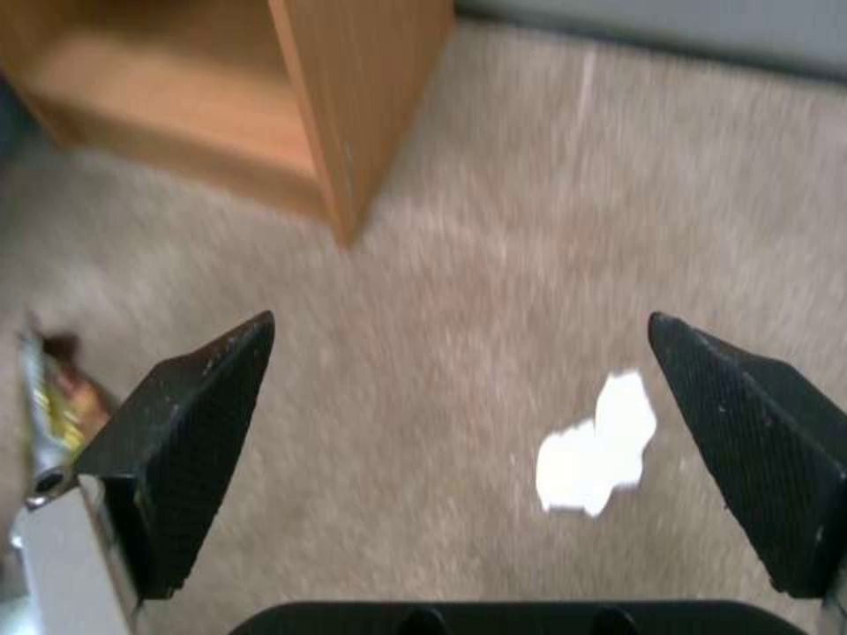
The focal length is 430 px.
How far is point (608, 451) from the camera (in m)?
0.322
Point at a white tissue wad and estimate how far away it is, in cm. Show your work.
Location: (595, 446)
Opposite edges: (543, 508), (649, 403)
Span in pixels = √((649 − 543)² + (508 − 403)²) = 149 px
True span ≈ 10.9 cm
Depth = focal length × true span / span in pixels = 430 × 10.9 / 149 = 31.5 cm
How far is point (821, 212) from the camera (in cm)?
41.2
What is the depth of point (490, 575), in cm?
29.2
